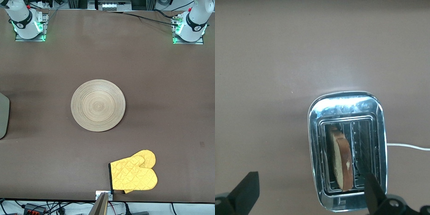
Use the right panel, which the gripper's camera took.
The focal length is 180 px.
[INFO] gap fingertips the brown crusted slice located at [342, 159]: 15 cm
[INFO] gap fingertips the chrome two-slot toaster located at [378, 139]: 23 cm
